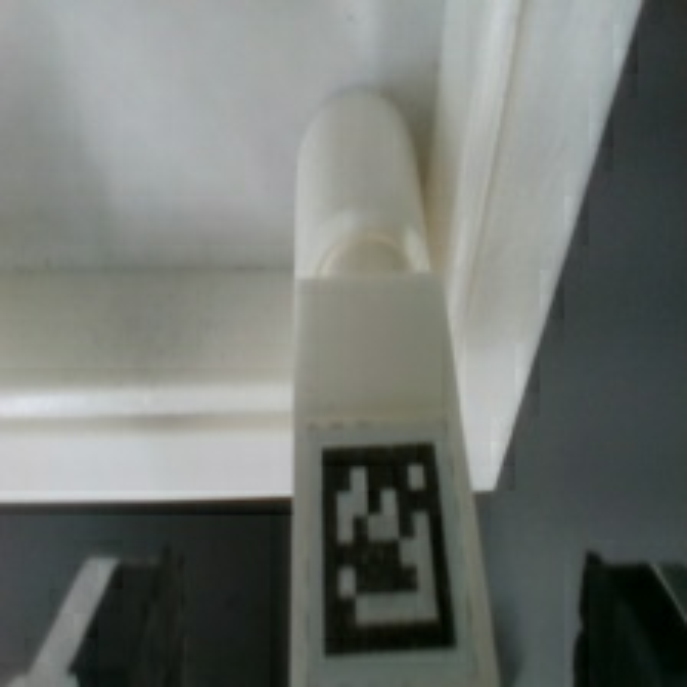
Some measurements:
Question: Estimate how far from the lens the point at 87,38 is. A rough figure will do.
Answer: 11 cm.

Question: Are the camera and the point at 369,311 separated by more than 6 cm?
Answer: Yes.

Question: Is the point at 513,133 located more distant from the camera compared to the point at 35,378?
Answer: No.

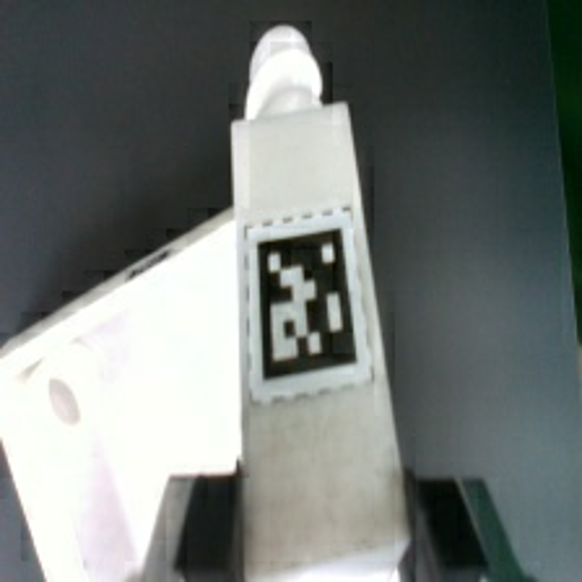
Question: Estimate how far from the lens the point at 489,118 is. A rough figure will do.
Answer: 27 cm.

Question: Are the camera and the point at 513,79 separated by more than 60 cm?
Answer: No.

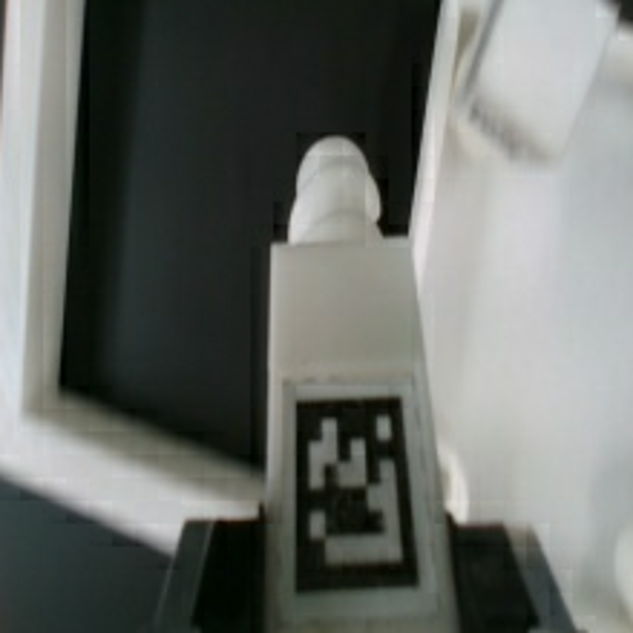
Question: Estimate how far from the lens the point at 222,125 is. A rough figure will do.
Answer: 25 cm.

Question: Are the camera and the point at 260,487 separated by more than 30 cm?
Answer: No.

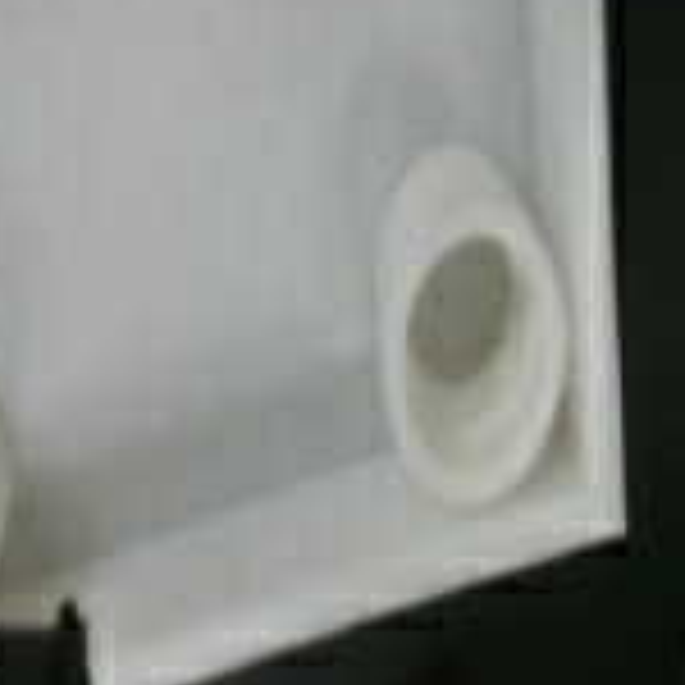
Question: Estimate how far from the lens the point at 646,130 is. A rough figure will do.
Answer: 15 cm.

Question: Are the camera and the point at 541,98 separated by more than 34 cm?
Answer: No.

